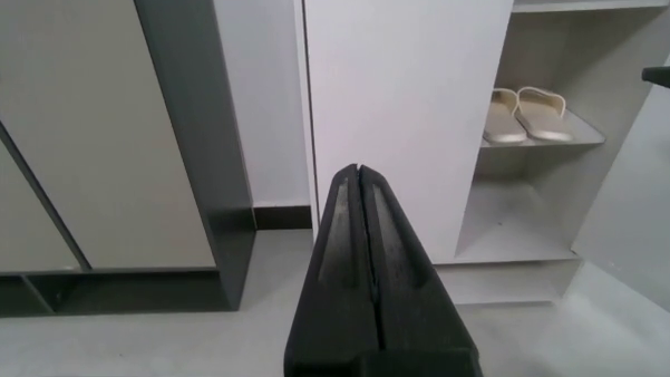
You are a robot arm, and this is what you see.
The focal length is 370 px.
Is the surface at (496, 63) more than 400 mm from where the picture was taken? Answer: yes
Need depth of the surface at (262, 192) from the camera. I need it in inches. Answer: around 40.3 in
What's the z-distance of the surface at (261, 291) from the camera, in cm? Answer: around 89.0 cm
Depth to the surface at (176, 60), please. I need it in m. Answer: around 0.566 m
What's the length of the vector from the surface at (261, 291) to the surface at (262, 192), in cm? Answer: around 27.8 cm
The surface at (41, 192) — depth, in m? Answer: around 0.629 m
